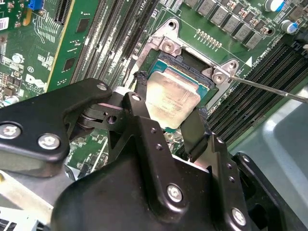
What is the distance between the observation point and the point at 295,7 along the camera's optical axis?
0.124 m

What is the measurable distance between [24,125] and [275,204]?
0.109m

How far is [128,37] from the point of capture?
5.43 inches

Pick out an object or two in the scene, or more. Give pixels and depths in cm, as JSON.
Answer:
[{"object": "cpu", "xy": [173, 96], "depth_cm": 14.3}]

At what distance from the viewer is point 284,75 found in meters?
0.147

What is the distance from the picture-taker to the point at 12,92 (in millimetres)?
166

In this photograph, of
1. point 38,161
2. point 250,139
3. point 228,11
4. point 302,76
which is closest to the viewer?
point 38,161

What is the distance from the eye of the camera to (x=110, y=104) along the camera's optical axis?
0.105 m

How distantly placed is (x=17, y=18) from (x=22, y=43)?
1.28 inches

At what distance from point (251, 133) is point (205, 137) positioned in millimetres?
82

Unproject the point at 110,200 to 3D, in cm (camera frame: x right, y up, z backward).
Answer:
(-1.3, -2.6, -5.7)

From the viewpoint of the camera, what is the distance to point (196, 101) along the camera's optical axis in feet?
0.478

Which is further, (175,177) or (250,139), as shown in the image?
(250,139)

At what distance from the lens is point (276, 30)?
132mm

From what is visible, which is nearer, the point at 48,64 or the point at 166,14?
the point at 166,14

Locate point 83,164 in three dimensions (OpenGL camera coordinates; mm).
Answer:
(-82, -59, -222)

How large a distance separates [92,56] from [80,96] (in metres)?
0.067

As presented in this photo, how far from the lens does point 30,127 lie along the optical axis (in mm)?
62
